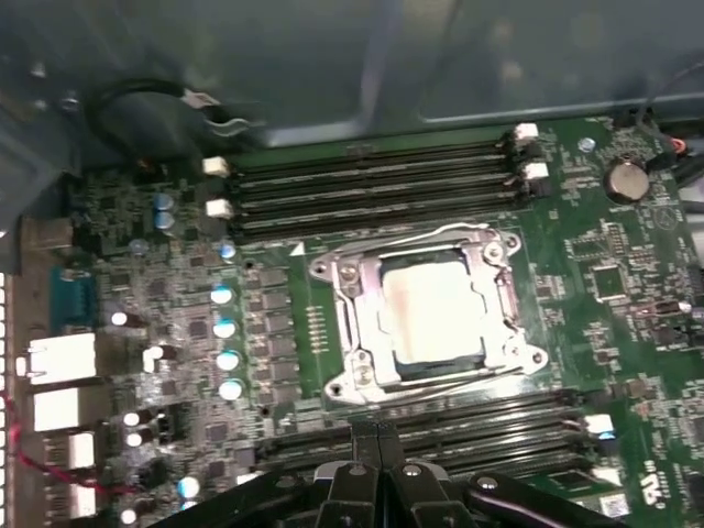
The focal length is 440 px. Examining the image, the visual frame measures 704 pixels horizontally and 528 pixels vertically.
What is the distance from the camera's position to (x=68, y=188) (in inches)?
7.99

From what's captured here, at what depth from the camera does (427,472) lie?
0.110 metres

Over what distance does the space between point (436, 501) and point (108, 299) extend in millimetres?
167

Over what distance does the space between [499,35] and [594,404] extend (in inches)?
6.02

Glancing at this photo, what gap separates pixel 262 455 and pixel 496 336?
4.52 inches

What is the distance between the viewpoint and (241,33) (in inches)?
5.68

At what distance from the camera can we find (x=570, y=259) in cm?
21.3

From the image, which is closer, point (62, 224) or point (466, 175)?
point (62, 224)

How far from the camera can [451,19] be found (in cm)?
14.9

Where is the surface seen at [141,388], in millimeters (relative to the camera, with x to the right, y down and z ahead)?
(-91, 52, 189)

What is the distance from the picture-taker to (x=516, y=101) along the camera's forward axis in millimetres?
209

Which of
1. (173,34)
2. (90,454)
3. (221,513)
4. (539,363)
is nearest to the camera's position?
(221,513)

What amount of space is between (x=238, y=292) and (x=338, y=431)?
0.251 ft

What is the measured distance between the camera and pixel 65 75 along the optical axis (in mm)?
146

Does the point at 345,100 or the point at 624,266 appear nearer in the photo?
the point at 345,100

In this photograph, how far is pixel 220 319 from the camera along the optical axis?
0.191 metres

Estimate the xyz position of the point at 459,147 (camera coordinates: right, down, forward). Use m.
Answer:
(0.055, -0.060, 0.218)
